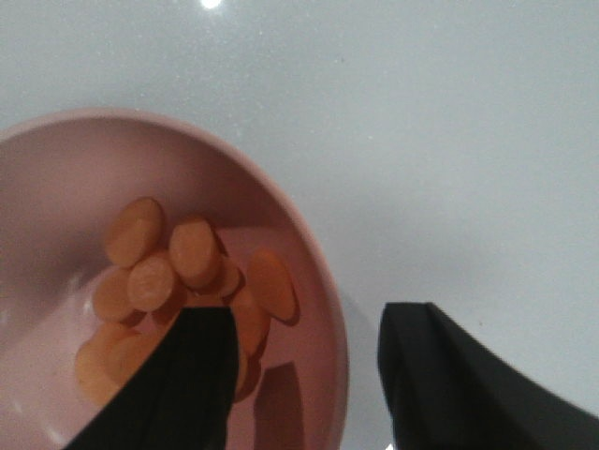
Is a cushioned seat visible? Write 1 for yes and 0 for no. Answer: 0
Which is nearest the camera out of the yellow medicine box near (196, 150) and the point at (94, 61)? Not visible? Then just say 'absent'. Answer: absent
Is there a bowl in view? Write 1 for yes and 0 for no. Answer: 1
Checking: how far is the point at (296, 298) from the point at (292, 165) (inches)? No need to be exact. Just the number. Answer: 2
